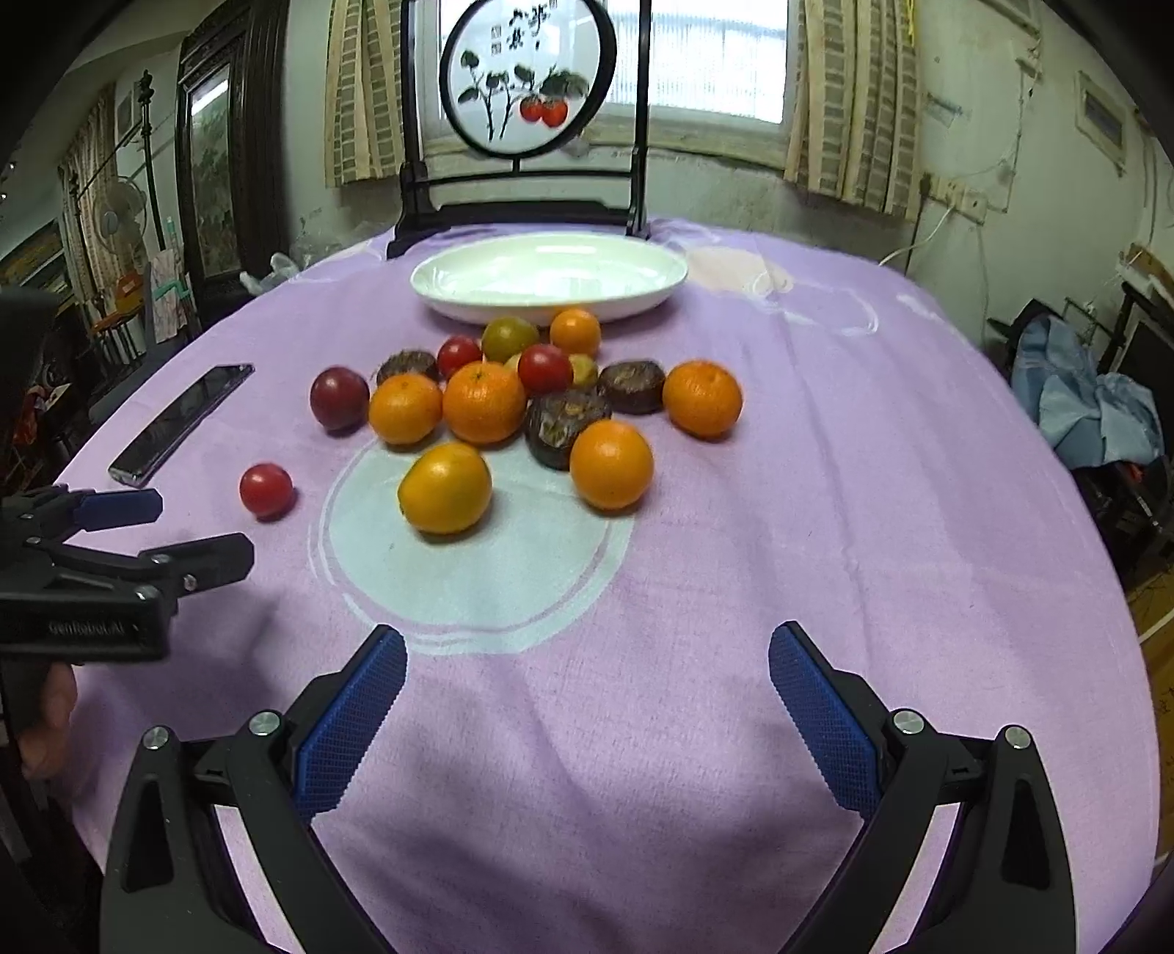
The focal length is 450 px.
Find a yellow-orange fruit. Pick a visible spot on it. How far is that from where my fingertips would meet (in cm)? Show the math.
Where the fingertips would meet: pixel (593, 625), depth ≈ 12.9 cm
Yellow-orange fruit: pixel (445, 486), depth ≈ 17.3 cm
Ahead = object depth − fingertip depth = 17.3 − 12.9 = 4.4 cm
Right of the fingertips ≈ -5.8 cm
Down from the fingertips ≈ -4.2 cm
Straight-line distance = √(ahead² + right² + down²) = √(4.4² + (-5.8)² + (-4.2)²) = 8.4 cm
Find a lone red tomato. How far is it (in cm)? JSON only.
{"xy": [265, 490], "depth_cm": 18.4}
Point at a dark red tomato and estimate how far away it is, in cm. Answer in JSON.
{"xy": [338, 397], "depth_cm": 22.8}
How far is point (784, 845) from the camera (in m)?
0.101
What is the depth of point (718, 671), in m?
0.147
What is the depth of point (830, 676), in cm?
8.0
